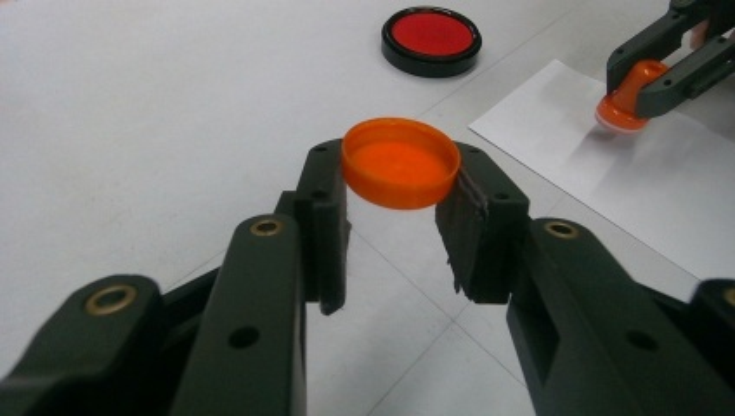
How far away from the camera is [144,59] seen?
24.6 cm

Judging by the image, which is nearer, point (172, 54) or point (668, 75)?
point (668, 75)

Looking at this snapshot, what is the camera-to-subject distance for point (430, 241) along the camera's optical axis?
174 mm

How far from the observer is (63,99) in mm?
220

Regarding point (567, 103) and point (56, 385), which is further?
point (567, 103)

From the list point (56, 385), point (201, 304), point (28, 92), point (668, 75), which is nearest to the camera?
point (56, 385)

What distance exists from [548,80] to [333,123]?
15.0cm

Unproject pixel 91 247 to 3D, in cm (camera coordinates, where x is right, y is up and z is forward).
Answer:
(-12.1, -1.8, 16.4)

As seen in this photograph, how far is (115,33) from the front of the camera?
0.26 metres

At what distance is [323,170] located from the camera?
93mm

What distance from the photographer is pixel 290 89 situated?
0.23 metres

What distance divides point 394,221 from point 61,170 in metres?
0.17

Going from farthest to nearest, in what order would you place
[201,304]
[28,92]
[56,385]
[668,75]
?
[28,92]
[668,75]
[201,304]
[56,385]

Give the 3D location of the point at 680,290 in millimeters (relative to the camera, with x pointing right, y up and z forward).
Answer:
(139, -37, 165)

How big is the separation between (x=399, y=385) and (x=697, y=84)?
19.1cm

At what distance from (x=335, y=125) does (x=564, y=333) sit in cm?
17.6

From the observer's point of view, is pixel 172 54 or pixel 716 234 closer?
pixel 716 234

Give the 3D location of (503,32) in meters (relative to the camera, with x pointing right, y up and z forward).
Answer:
(0.105, 0.133, 0.284)

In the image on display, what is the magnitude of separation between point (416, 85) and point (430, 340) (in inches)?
6.34

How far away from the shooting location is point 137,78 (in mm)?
234

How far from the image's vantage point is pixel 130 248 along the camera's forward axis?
165mm

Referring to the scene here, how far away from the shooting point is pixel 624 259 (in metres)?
0.17

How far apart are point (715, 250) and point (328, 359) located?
0.617 ft
